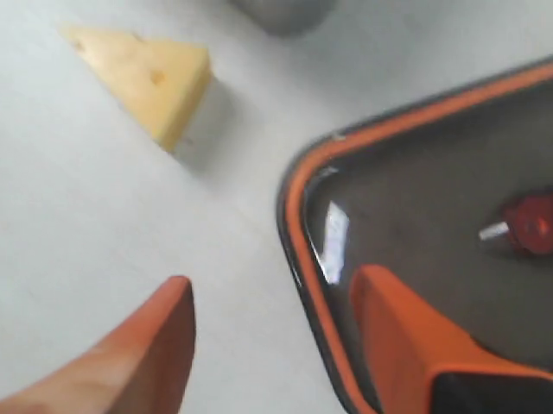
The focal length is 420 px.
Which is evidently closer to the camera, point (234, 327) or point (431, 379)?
point (431, 379)

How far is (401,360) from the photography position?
87 millimetres

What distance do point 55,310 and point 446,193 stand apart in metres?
0.216

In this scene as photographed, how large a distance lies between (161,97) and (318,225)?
10.2 cm

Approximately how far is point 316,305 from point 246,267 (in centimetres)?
4.2

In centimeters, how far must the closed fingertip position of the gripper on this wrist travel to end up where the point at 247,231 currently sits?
11.0

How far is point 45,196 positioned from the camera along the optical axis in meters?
0.228

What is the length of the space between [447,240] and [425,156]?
1.84 inches

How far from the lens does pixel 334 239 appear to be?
22.8 centimetres

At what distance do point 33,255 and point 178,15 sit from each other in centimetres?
15.0

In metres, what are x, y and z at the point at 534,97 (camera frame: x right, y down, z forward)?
(0.144, -0.051, 0.239)

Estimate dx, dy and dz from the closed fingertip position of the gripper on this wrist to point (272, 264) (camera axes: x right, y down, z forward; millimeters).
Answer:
(-3, 7, 107)

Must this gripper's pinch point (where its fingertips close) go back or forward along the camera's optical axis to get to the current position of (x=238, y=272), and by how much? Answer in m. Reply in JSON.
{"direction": "forward", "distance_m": 0.107}

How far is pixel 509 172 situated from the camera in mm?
235

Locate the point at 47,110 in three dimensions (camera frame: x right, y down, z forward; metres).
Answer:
(-0.122, -0.042, 0.231)

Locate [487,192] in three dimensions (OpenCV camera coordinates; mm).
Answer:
(115, 2, 233)

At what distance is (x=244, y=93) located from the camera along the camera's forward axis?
235 millimetres

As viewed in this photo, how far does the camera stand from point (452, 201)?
0.761 ft

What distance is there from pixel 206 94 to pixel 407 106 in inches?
4.39

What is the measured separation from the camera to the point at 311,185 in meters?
0.227

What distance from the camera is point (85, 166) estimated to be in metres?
0.229

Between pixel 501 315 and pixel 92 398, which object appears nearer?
pixel 92 398

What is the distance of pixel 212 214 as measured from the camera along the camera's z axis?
0.752 feet

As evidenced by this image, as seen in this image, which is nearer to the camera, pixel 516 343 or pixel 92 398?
pixel 92 398

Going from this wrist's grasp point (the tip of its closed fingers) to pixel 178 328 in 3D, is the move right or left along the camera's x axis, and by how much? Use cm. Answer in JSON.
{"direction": "left", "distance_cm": 2.4}
